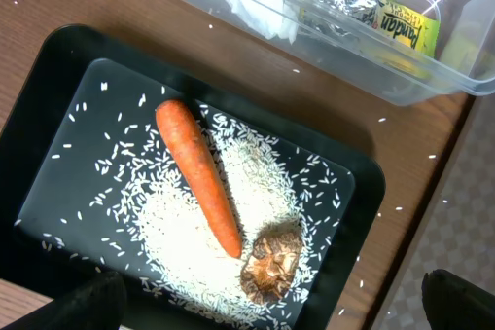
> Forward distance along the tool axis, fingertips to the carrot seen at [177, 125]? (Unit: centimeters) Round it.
16 cm
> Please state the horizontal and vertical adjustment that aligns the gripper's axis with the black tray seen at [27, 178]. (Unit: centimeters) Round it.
left by 20 cm, then down by 4 cm
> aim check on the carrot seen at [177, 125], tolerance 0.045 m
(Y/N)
N
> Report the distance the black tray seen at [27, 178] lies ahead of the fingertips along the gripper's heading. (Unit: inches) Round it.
6 in
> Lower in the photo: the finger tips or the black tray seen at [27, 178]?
the finger tips
